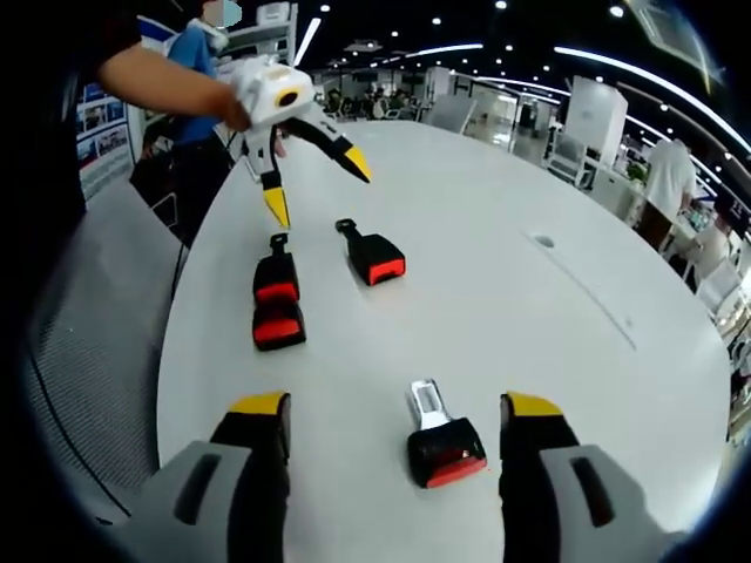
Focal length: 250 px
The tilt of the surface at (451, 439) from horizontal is 12 deg.
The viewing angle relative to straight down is 47 deg.
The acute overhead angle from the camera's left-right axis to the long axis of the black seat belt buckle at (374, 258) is 59 deg.
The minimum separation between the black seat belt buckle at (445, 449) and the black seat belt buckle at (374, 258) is 12 centimetres.
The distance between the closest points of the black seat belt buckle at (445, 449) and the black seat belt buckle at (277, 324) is 10 centimetres.
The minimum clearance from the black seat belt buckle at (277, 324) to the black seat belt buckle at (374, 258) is 8 centimetres.
